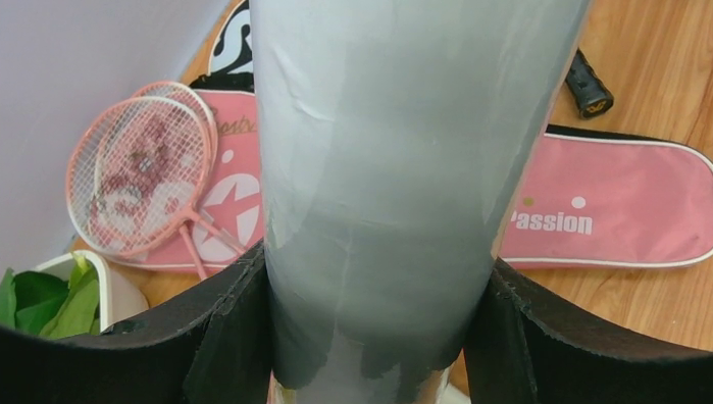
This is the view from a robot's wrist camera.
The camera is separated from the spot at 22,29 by 52.6 centimeters.
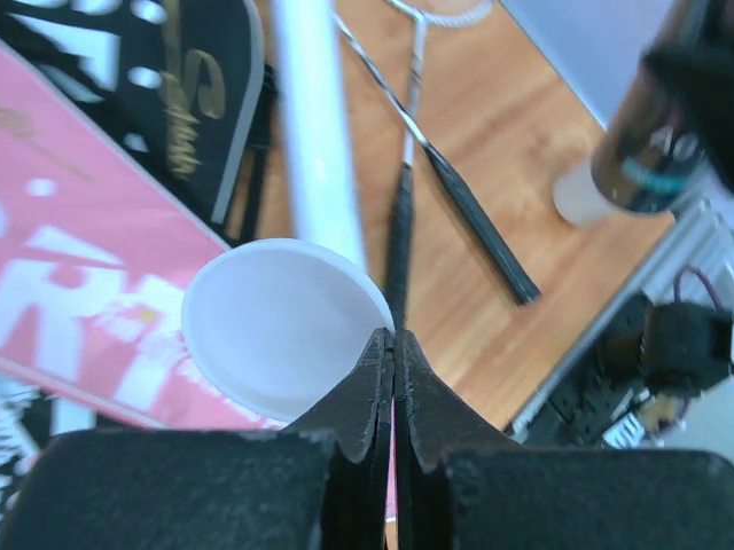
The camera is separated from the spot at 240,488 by 3.2 centimeters.
